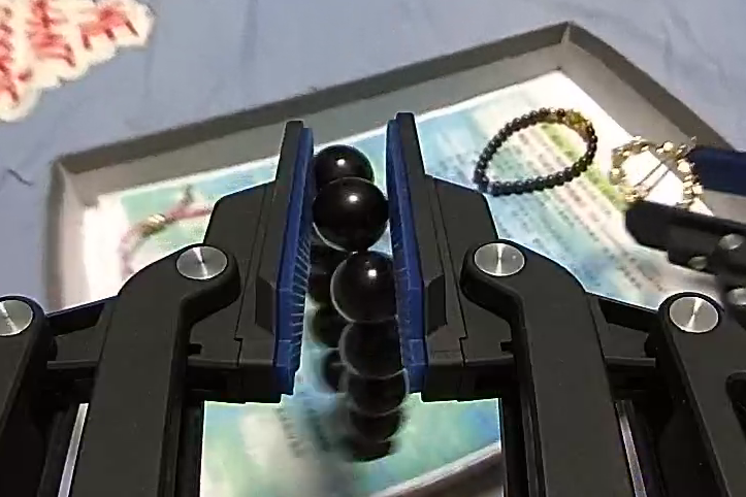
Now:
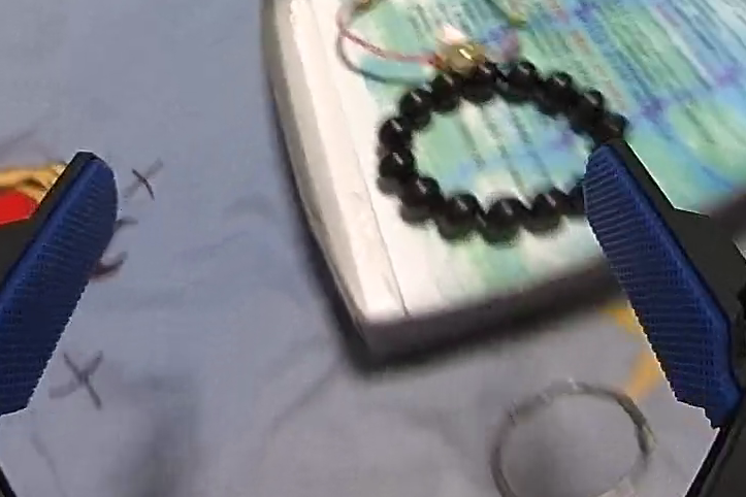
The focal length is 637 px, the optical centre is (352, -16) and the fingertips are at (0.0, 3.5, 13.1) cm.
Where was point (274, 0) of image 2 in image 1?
[62, 218]
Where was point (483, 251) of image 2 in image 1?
[246, 485]
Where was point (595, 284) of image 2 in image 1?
out of view
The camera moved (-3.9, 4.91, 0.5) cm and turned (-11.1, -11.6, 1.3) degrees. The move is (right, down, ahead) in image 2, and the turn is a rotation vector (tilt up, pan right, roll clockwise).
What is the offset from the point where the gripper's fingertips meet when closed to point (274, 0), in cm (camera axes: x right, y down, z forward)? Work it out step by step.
Match in image 1: (62, 218)
Lens distortion: too large to triangulate
Estimated depth ≈ 28.0 cm
Right of the camera = (x - centre x) × depth / focal length = (274 - 352) × 28.0 / 637 = -3.4 cm
Down from the camera = (y - centre y) × depth / focal length = (0 - (-16)) × 28.0 / 637 = 0.7 cm
From the fingertips = (right, down, depth) - fingertips = (-3.4, 0.7, 28.0) - (0.0, 3.5, 13.1) = (-3.4, -2.8, 14.9) cm
Is that point where the fingertips would close? no
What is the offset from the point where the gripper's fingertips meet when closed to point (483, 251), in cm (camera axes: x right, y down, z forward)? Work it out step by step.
Match in image 1: (246, 485)
Lens distortion: too large to triangulate
Estimated depth ≈ 19.6 cm
Right of the camera ≈ 4.4 cm
Down from the camera ≈ 8.9 cm
From the fingertips = (right, down, depth) - fingertips = (4.4, 8.9, 19.6) - (0.0, 3.5, 13.1) = (4.4, 5.4, 6.5) cm
Is that point where the fingertips would close? no
